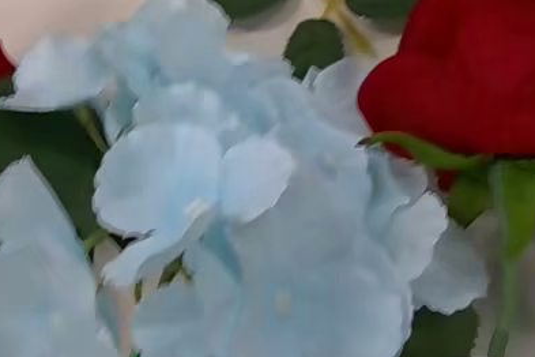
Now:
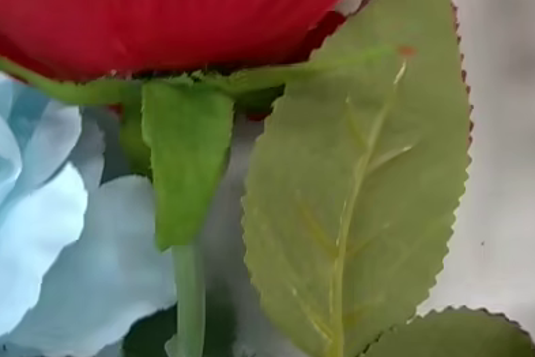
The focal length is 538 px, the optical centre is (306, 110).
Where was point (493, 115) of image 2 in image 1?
out of view
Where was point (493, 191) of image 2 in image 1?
out of view
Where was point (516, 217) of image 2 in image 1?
out of view
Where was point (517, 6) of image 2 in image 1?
out of view
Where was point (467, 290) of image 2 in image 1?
out of view
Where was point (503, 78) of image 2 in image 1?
out of view
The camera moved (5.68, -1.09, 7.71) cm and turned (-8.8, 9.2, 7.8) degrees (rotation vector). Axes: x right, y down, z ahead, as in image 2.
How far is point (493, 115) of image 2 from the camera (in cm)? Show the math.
Same point in image 1: out of view, so can't triangulate
Depth by eye ≈ 12.3 cm
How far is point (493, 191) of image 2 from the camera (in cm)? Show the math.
Same point in image 1: out of view, so can't triangulate
Depth by eye ≈ 12.3 cm
